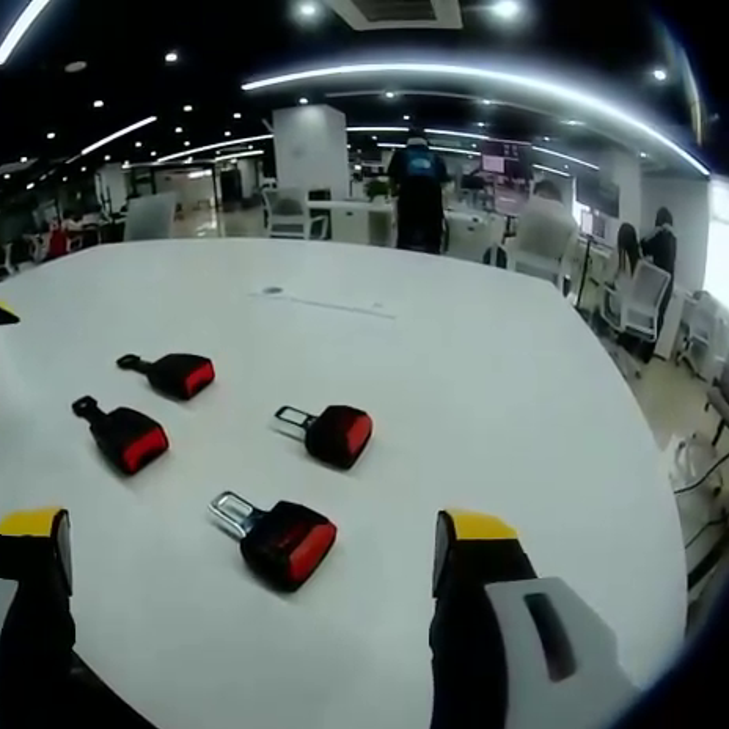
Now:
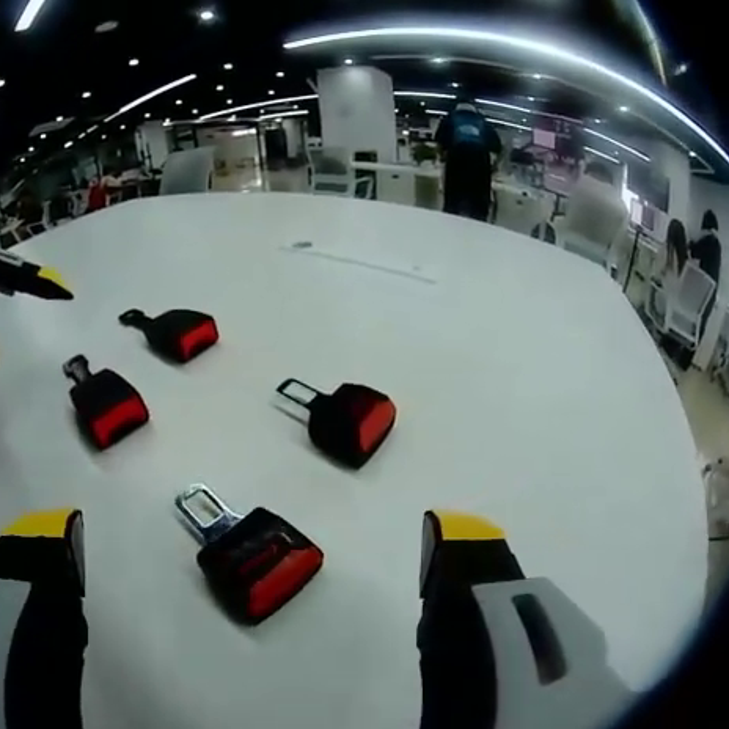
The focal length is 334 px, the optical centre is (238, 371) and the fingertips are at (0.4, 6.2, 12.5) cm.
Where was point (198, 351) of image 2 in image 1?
[199, 389]
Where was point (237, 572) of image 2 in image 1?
[275, 549]
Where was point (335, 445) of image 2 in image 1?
[328, 453]
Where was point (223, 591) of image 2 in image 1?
[263, 569]
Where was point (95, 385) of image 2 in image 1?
[113, 422]
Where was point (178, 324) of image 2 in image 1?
[179, 366]
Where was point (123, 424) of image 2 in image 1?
[148, 452]
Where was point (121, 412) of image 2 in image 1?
[146, 442]
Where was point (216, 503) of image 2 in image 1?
[245, 502]
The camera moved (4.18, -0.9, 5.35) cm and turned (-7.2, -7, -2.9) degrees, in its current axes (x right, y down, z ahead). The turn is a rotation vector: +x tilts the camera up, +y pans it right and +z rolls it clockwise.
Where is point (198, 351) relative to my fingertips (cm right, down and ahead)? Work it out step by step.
Same point in image 1: (199, 389)
Lens distortion: small
With the camera's turn undone = (199, 389) rotated by (7.2, 7, 2.9) degrees = (240, 346)
Disparity in x = 240 - 198 = 42 px
Pixels from centre = 240 - 238 = 2 px
Depth = (focal length * move right - pixels from centre * move ahead) / disparity = (334 * 4.18 - 2 * 5.35) / 42 = (1396.12 - 10.7) / 42 = 1385.42 / 42 = 33.0 cm
Right of the camera = (x - centre x) * depth / focal length = (198 - 238) * 33.0 / 334 = -4.0 cm
Down from the camera = (y - centre y) * depth / focal length = (351 - 371) * 33.0 / 334 = -2.0 cm
From the fingertips = (right, down, depth) - fingertips = (-4.0, -2.0, 33.0) - (0.4, 6.2, 12.5) = (-4.4, -8.2, 20.5) cm
Between the fingers? no
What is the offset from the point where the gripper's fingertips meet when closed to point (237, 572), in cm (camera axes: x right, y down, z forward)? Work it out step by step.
Same point in image 1: (275, 549)
Lens distortion: too large to triangulate
Depth by eye ≈ 13.4 cm
Right of the camera ≈ 0.0 cm
Down from the camera ≈ 9.3 cm
From the fingertips = (right, down, depth) - fingertips = (0.0, 9.3, 13.4) - (0.4, 6.2, 12.5) = (-0.4, 3.1, 0.9) cm
Between the fingers? no
